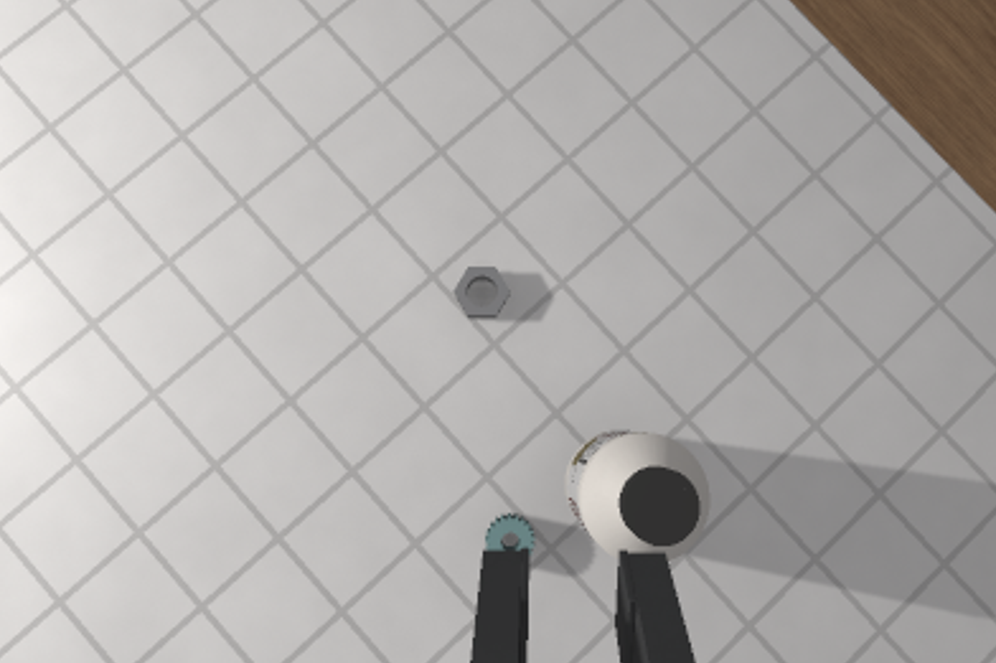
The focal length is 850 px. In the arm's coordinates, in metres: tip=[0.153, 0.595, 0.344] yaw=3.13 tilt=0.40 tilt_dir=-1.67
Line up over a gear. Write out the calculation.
Gear: at (509, 527)
Spot straight below the gripper: (526, 485)
Offset right in the image ~ -0.008 m
Offset up in the image ~ -0.019 m
Image right, in the arm's axes = (cos(yaw), sin(yaw)) = (cos(3.13), sin(3.13)) = (-1.000, 0.012)
Image up, in the arm's axes = (-sin(yaw), cos(yaw)) = (-0.012, -1.000)
Move = offset right * image right + offset up * image up = -0.008 * (-1.000, 0.012) + (-0.019) * (-0.012, -1.000) = (0.008, 0.019) m
Goal = tip + move = (0.153, 0.595) + (0.008, 0.019) = (0.161, 0.614) m
Length of the move = sqrt(0.008**2 + 0.019**2) = 0.021 m
Lined up before moving (within 0.02 m)? 0.021 >= 0.02, so no
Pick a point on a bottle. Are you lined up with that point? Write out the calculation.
Bottle: at (639, 494)
Spot straight below the gripper: (526, 485)
Offset right in the image ~ 0.040 m
Offset up in the image ~ 0.006 m
Image right, in the arm's axes = (cos(yaw), sin(yaw)) = (cos(3.13), sin(3.13)) = (-1.000, 0.012)
Image up, in the arm's axes = (-sin(yaw), cos(yaw)) = (-0.012, -1.000)
Move = offset right * image right + offset up * image up = 0.040 * (-1.000, 0.012) + 0.006 * (-0.012, -1.000) = (-0.040, -0.006) m
Goal = tip + move = (0.153, 0.595) + (-0.040, -0.006) = (0.113, 0.589) m
Length of the move = sqrt((-0.040)**2 + (-0.006)**2) = 0.040 m
Lined up (within 0.02 m)? 0.040 >= 0.02, so no
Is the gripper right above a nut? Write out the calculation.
Nut: at (491, 278)
Spot straight below the gripper: (526, 485)
Offset right in the image ~ -0.021 m
Offset up in the image ~ 0.108 m
Image right, in the arm's axes = (cos(yaw), sin(yaw)) = (cos(3.13), sin(3.13)) = (-1.000, 0.012)
Image up, in the arm's axes = (-sin(yaw), cos(yaw)) = (-0.012, -1.000)
Move = offset right * image right + offset up * image up = -0.021 * (-1.000, 0.012) + 0.108 * (-0.012, -1.000) = (0.020, -0.108) m
Goal = tip + move = (0.153, 0.595) + (0.020, -0.108) = (0.173, 0.487) m
Length of the move = sqrt(0.020**2 + (-0.108)**2) = 0.110 m
Lined up (within 0.02 m)? 0.110 >= 0.02, so no
